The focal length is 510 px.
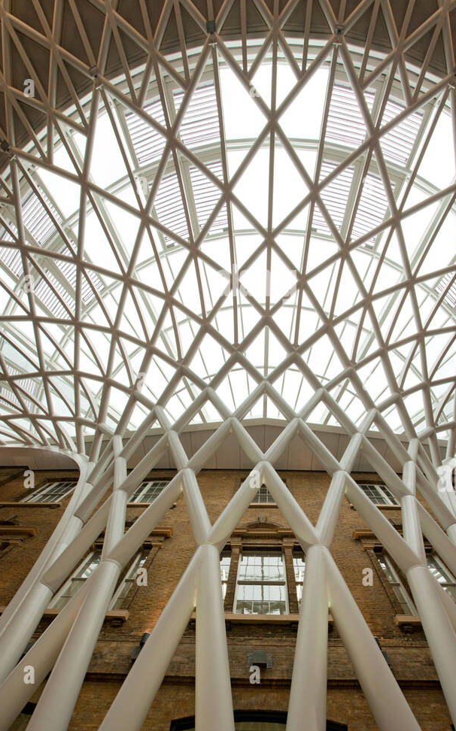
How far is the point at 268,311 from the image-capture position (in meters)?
17.1

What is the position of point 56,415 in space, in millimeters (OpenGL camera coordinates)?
(-7360, -2066, -22852)

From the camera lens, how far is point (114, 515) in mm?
14825

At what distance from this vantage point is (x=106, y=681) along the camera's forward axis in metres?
16.3

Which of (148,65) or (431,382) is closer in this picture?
(148,65)

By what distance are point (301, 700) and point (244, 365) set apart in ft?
32.0

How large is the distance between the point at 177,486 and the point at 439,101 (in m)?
13.6

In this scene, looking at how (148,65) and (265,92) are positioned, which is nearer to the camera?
(148,65)

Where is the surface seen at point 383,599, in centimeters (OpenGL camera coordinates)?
(566, -838, -1914)

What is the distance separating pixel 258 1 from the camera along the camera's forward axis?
487 inches

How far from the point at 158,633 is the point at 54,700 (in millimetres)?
2139

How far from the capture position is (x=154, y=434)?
27.6 meters

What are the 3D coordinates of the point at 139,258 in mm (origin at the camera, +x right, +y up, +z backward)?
(-4437, 5475, -25829)

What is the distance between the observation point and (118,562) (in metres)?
13.5

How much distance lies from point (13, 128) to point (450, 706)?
60.6ft

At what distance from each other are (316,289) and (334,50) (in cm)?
1250

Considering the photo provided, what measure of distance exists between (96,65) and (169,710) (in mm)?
18108

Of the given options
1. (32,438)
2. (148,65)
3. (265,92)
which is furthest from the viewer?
(32,438)

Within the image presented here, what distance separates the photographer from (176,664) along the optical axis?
16.3m

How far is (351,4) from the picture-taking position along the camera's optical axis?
13555 millimetres

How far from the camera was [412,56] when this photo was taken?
46.8ft

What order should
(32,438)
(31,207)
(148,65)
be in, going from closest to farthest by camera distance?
(148,65)
(31,207)
(32,438)

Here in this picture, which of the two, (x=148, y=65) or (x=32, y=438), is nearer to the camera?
(x=148, y=65)
